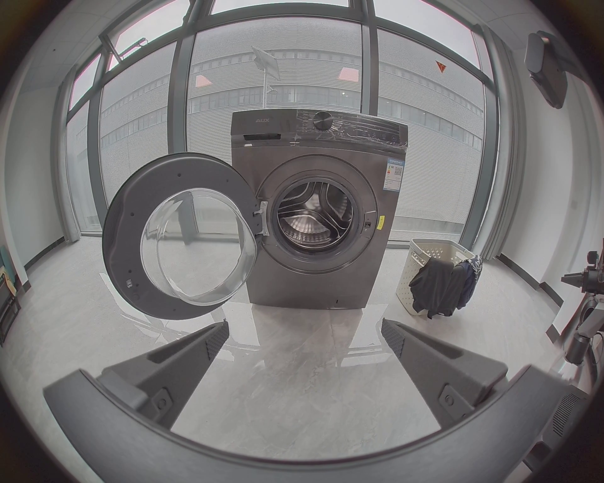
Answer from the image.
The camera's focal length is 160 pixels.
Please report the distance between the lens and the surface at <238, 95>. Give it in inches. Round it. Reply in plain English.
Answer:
I'd say 36 inches.
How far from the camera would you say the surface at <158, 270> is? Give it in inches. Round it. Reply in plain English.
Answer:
About 11 inches.
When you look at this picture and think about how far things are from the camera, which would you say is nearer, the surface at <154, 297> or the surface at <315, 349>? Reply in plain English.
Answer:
The surface at <154, 297>, it seems.
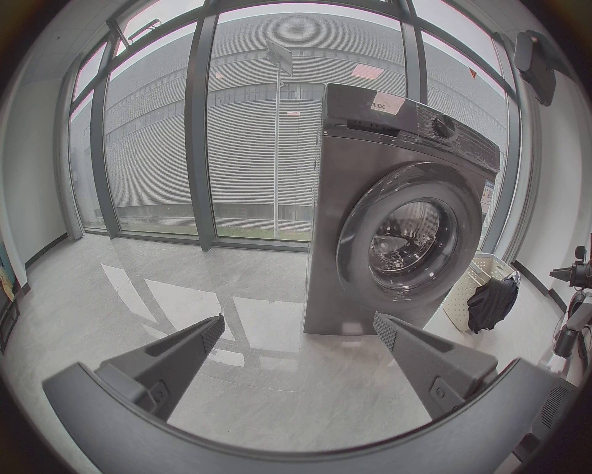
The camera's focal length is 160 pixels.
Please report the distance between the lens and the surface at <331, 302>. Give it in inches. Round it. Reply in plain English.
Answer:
I'd say 20 inches.
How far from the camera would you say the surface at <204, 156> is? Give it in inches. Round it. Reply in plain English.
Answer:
About 39 inches.
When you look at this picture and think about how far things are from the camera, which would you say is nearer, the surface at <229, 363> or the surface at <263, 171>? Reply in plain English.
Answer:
The surface at <229, 363>, it seems.
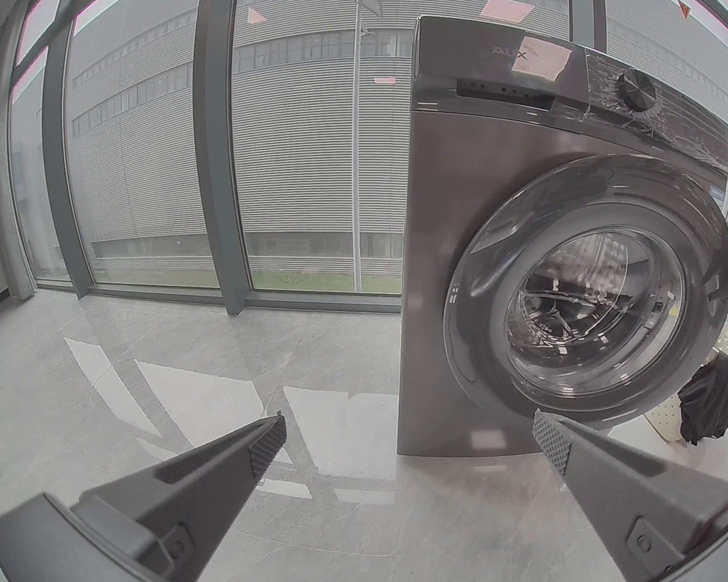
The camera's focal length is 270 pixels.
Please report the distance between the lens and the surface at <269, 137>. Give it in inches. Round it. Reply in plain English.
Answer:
I'd say 39 inches.
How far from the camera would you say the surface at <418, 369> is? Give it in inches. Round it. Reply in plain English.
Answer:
About 17 inches.
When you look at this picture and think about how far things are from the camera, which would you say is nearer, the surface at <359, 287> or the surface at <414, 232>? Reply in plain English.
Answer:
The surface at <414, 232>, it seems.
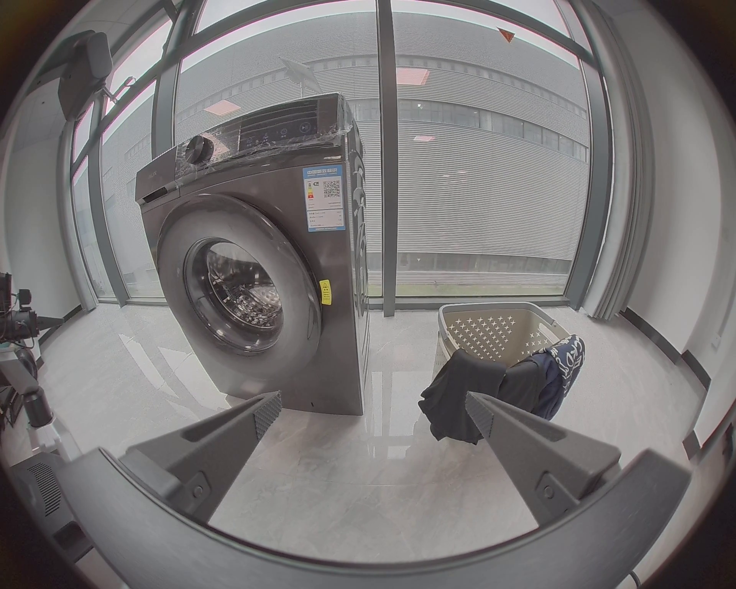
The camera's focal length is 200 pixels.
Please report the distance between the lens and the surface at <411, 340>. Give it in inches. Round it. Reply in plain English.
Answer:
I'd say 38 inches.
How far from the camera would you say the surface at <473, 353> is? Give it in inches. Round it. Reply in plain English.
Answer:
About 26 inches.
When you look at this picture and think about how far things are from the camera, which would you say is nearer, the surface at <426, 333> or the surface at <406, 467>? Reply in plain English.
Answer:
The surface at <406, 467>, it seems.
